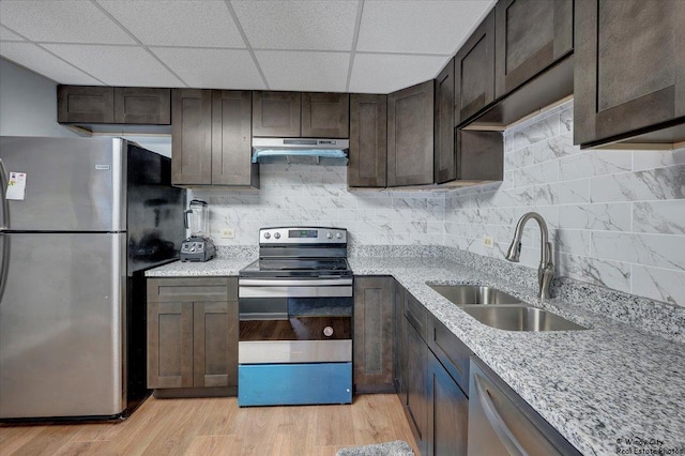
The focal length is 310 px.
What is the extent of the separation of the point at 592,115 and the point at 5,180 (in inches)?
110

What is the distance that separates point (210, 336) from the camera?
214 cm

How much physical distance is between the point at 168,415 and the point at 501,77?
8.91 ft

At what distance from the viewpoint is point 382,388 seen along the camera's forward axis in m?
2.25

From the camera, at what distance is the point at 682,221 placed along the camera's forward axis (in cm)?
96

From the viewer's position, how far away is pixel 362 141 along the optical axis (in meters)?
2.45

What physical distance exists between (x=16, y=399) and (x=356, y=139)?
2769 millimetres

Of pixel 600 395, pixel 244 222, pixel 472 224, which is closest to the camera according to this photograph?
pixel 600 395

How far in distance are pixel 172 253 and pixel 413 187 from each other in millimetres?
2012

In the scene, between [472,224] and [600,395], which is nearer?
[600,395]

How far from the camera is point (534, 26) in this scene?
1.14 metres

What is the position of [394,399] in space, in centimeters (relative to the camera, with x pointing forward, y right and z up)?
(219, 37, -121)

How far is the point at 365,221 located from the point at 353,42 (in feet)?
4.75

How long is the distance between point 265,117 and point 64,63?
129 centimetres

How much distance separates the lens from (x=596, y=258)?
125 cm

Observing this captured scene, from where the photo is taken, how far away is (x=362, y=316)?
2.18 m

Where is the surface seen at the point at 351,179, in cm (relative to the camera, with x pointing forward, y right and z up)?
(245, 7, 38)

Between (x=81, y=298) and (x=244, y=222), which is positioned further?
(x=244, y=222)

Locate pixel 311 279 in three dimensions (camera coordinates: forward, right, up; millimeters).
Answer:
(2102, -207, -352)

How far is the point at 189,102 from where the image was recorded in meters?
2.36

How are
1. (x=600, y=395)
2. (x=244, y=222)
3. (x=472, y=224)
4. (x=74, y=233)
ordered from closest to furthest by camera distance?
1. (x=600, y=395)
2. (x=74, y=233)
3. (x=472, y=224)
4. (x=244, y=222)

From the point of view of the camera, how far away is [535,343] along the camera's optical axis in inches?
36.9

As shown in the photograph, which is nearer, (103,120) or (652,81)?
(652,81)
